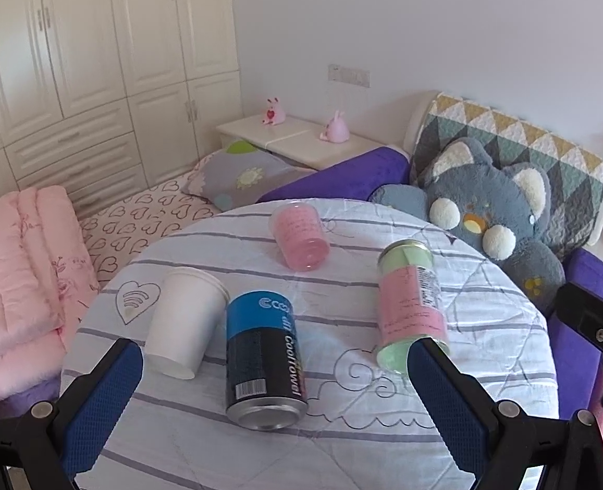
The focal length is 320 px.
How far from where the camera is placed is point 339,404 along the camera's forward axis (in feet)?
0.842

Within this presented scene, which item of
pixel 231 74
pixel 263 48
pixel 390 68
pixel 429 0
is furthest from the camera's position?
pixel 231 74

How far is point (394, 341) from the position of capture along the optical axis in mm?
252

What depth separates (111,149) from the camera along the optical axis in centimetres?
158.7

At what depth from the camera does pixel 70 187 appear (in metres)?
1.488

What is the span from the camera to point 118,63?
1373 millimetres

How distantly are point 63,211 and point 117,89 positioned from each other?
2.934 feet

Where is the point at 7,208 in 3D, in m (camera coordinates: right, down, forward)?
(-1.147, -0.150, 0.860)

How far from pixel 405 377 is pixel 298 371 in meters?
0.113

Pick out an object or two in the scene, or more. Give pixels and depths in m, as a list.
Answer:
- white nightstand (296, 140): 1.447 m
- blue-black can (265, 359): 0.232 m
- patterned headboard cushion (515, 145): 0.788 m
- small pink cup (298, 236): 0.371 m
- grey plush toy (483, 213): 0.767 m
- green-pink canister (410, 304): 0.268 m

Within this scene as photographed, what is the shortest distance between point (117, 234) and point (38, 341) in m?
0.728

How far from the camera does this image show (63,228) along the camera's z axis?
889mm

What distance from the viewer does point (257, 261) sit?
40.8cm

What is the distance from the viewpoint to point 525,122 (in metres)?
0.811

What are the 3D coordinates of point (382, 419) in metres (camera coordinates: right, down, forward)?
(0.073, 0.149, 0.243)

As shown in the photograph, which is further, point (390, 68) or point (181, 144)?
point (181, 144)

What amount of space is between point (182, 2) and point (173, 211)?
1321 millimetres

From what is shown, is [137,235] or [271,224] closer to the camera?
[271,224]
